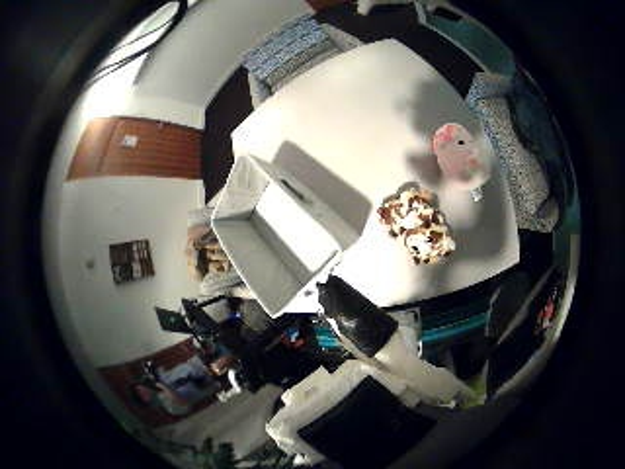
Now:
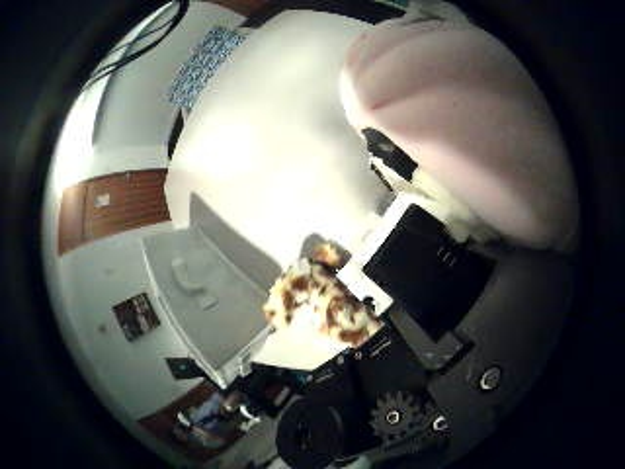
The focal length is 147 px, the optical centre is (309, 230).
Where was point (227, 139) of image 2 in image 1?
[345, 114]
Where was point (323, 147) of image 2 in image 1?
[417, 143]
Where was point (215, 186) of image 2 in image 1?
[323, 141]
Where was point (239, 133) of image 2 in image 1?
[358, 114]
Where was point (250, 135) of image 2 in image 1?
[369, 119]
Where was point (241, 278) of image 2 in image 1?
[331, 210]
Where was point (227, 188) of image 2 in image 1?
[338, 144]
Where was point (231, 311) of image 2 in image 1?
[335, 223]
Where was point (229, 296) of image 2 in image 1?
[329, 215]
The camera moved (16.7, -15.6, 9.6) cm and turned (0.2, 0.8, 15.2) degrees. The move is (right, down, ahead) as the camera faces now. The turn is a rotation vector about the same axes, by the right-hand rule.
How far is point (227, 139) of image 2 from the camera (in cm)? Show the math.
In image 1: (345, 114)
Lens distortion: too large to triangulate
Depth by eye ~ 23.5 cm
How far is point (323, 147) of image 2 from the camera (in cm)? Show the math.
In image 1: (417, 143)
Lens distortion: too large to triangulate
Depth by eye ~ 16.4 cm
